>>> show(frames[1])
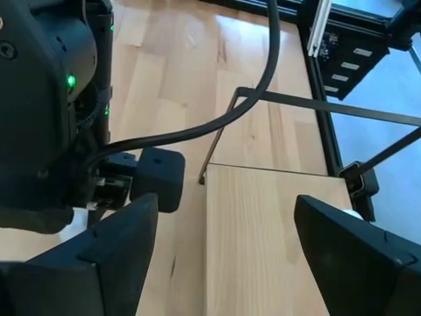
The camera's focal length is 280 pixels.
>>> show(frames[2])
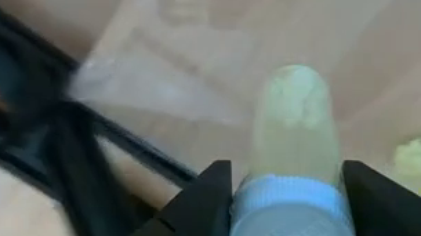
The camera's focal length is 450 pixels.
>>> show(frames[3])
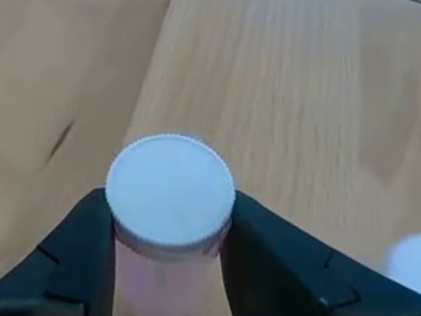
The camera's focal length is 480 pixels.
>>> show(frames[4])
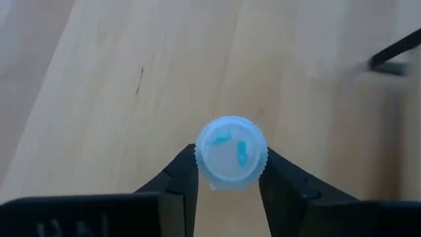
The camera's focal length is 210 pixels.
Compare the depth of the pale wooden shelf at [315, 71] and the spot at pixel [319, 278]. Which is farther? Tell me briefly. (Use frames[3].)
The pale wooden shelf at [315, 71] is the farther one.

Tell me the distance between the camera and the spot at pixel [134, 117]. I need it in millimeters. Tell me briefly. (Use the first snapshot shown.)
About 426mm.

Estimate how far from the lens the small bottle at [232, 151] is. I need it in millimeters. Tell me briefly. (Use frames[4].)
Its depth is about 94mm.

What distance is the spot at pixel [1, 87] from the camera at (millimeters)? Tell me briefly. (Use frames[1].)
Estimated at 103mm.

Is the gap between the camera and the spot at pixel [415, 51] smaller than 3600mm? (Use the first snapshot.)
Yes

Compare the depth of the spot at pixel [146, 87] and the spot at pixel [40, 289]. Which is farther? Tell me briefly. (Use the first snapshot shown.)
The spot at pixel [146, 87] is more distant.

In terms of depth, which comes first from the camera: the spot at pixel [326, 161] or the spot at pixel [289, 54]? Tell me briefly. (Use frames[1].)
The spot at pixel [326, 161], by the look of it.

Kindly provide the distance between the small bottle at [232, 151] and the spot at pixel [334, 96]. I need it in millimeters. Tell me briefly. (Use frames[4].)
Approximately 132mm.

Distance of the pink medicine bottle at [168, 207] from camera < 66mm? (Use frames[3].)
No

